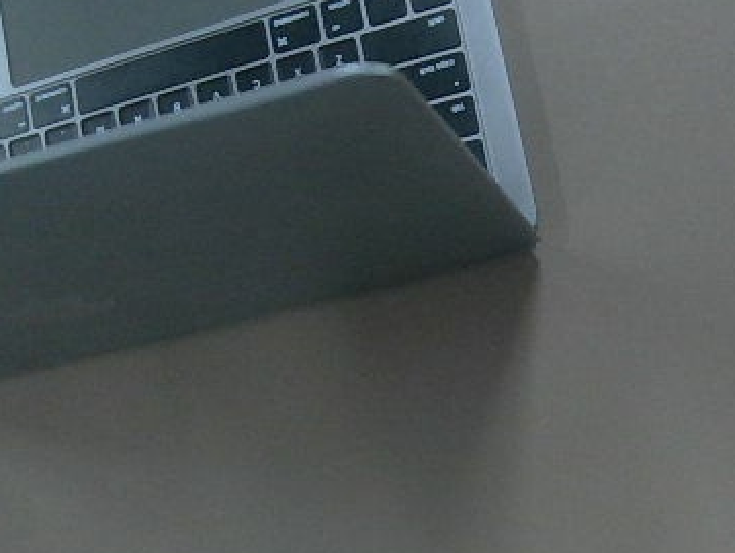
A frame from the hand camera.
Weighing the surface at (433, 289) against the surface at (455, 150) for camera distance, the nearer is the surface at (455, 150).
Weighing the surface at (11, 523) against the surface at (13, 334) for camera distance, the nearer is the surface at (13, 334).
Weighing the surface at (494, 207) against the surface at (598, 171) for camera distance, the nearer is the surface at (494, 207).
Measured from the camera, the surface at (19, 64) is 45.5 cm away.
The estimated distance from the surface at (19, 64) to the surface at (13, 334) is 15.8 cm.
